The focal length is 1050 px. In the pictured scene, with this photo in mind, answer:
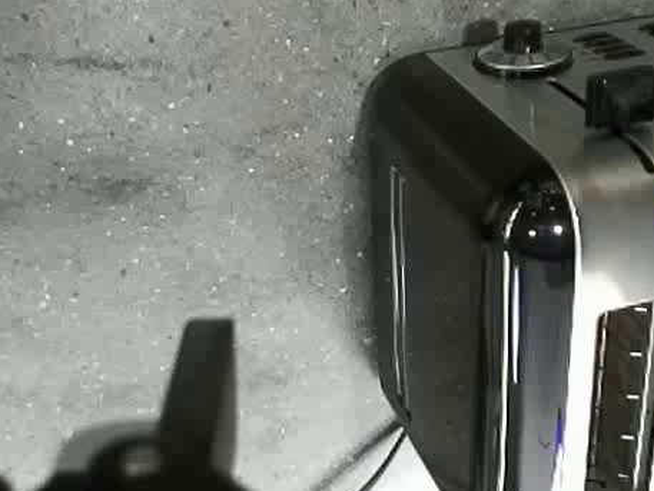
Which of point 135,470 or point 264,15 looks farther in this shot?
point 264,15

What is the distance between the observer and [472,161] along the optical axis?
47.9cm

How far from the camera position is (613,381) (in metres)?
0.513

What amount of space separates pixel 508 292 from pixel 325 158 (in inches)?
6.76

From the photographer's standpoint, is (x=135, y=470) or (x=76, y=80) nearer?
(x=135, y=470)

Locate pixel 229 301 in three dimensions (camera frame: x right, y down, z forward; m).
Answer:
(-0.059, 0.034, 0.632)

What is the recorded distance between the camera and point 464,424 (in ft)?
1.799

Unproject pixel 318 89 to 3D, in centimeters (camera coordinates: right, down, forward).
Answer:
(-0.5, -8.6, 58.0)

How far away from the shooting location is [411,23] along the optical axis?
57.8 cm

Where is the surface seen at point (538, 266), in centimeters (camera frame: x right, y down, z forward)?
(9.2, 0.9, 45.7)

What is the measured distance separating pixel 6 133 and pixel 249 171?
133 millimetres

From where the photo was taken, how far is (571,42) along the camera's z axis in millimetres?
577

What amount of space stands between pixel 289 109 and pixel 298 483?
0.278m

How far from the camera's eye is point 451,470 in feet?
1.930

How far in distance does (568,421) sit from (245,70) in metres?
0.246

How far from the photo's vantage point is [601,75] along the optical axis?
0.474m

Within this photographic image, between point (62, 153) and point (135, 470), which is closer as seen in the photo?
point (135, 470)

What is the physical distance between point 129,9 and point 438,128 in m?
0.166

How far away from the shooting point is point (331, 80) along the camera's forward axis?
1.905 ft

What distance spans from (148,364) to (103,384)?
0.095 feet

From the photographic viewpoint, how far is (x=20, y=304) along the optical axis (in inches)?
23.20
